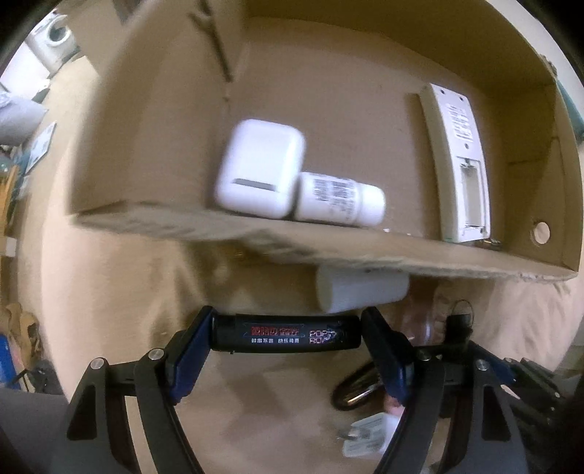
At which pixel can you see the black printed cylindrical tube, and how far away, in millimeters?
(287,334), 99 millimeters

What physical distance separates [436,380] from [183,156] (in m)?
0.128

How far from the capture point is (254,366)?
0.370 ft

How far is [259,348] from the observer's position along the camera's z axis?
0.096 metres

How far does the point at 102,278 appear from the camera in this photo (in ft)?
0.359

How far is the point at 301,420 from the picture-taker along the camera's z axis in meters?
0.110

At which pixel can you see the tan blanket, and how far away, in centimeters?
(120,291), 11.0 centimeters

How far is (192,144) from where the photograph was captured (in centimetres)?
8.8

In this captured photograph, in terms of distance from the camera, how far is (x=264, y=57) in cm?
11.8

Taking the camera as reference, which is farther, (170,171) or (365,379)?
(365,379)

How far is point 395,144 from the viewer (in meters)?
0.131

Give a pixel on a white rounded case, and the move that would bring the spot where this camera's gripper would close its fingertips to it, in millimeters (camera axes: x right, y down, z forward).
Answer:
(261,169), offset (-14, -75, -21)

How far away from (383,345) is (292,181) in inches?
3.54

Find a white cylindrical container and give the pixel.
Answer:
[361,291]

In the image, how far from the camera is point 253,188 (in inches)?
4.31

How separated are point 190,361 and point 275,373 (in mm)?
57

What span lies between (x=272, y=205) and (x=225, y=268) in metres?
0.042

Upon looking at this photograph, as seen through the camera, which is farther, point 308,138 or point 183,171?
point 308,138

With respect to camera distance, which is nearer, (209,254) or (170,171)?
(170,171)

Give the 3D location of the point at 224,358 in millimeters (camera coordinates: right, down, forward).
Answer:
(-37, 62, 112)

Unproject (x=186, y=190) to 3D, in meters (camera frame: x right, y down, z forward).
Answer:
(-0.046, -0.026, 0.090)

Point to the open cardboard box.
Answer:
[328,251]
